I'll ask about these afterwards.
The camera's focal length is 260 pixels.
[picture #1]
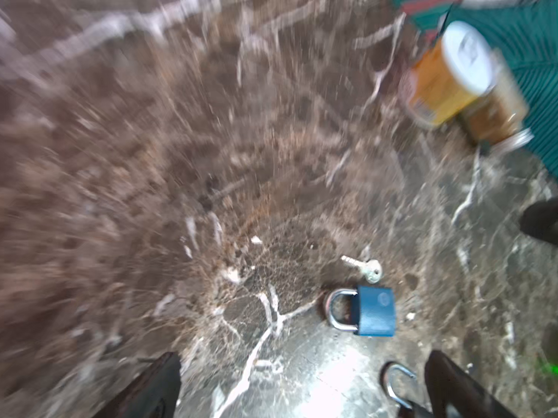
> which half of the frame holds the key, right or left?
right
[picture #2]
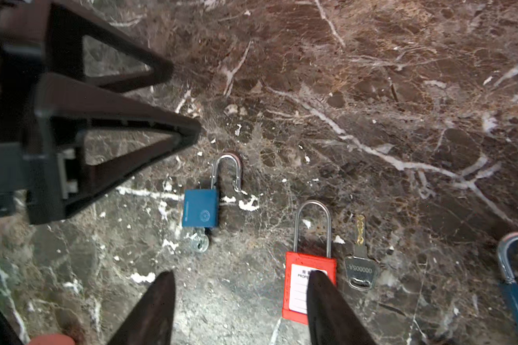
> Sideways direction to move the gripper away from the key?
left
